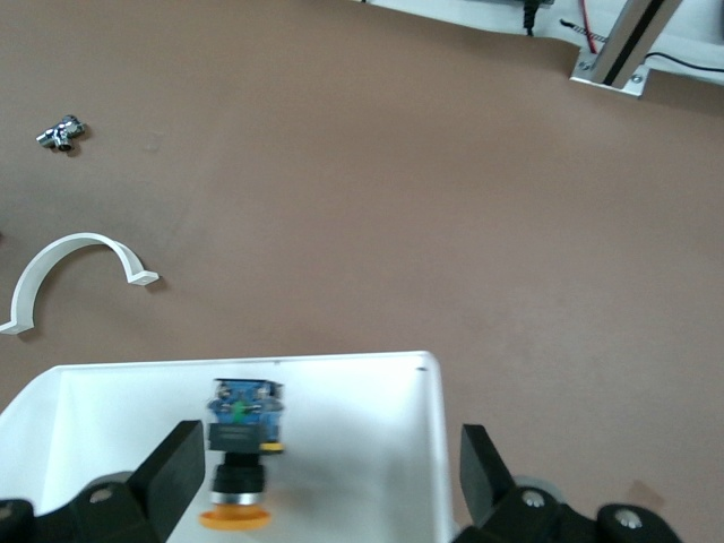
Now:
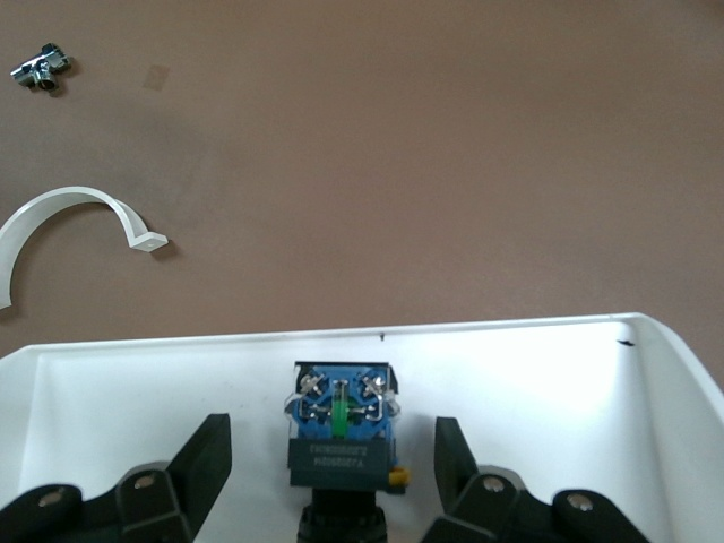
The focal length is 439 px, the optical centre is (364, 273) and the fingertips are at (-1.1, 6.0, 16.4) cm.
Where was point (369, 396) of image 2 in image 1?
[256, 399]
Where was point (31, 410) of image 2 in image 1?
[56, 410]
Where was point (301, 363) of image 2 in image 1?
[219, 379]
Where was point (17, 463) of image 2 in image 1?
[47, 448]
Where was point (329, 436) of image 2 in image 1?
[230, 422]
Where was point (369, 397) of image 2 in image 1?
[256, 400]
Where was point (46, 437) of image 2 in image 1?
[66, 427]
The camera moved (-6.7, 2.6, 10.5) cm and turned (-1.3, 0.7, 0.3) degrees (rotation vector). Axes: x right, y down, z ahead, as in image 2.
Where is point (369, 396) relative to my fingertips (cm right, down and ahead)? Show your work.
Same point in image 1: (256, 399)
Lens distortion: small
Corrected for the turn = (256, 399) rotated by (1.3, -0.7, -0.3) degrees = (252, 389)
Parallax in x = 252 - 369 = -117 px
Pixels from centre = 252 - 364 = -112 px
Depth = (focal length * move right - pixels from centre * move ahead) / parallax = (439 * (-6.7) - (-112) * 10.5) / (-117) = (-2941.3 - (-1176)) / (-117) = -1765.3 / (-117) = 15.1 cm
Right of the camera = (x - centre x) * depth / focal length = (369 - 364) * 15.1 / 439 = 0.2 cm
Down from the camera = (y - centre y) * depth / focal length = (396 - 273) * 15.1 / 439 = 4.2 cm
Offset = (right, down, depth) - fingertips = (0.2, 4.2, 15.1) - (-1.1, 6.0, 16.4) = (1.3, -1.8, -1.3) cm
Would the fingertips close on that exact spot? no
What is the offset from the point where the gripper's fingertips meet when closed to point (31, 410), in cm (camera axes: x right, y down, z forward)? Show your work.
Same point in image 1: (56, 410)
Lens distortion: small, but the shift is too small to rely on once the turn is undone
Depth: about 20.0 cm
Right of the camera: about -15.4 cm
Down from the camera: about 6.3 cm
Offset = (right, down, depth) - fingertips = (-15.4, 6.3, 20.0) - (-1.1, 6.0, 16.4) = (-14.3, 0.3, 3.6) cm
Would the fingertips close on that exact spot? no
